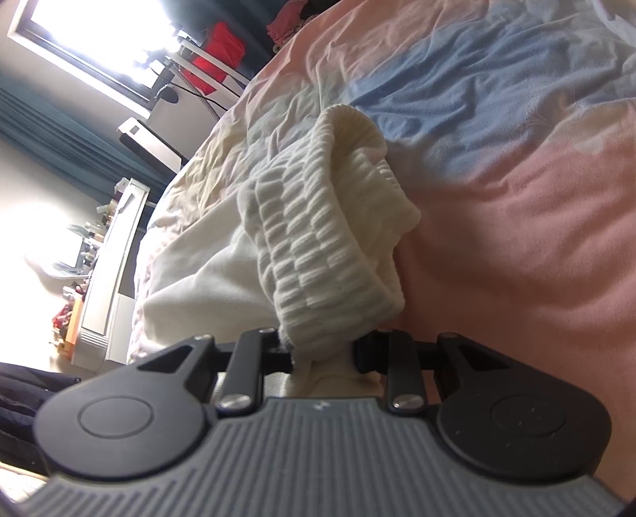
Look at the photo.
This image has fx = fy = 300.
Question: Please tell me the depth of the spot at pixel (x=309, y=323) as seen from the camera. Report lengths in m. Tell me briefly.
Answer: Roughly 0.096 m.

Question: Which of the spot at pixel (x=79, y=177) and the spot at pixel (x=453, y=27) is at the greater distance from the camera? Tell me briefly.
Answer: the spot at pixel (x=79, y=177)

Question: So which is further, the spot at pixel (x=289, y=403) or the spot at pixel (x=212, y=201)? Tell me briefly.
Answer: The spot at pixel (x=212, y=201), by depth.

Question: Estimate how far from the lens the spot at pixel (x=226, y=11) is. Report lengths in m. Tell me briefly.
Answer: Close to 1.115 m.

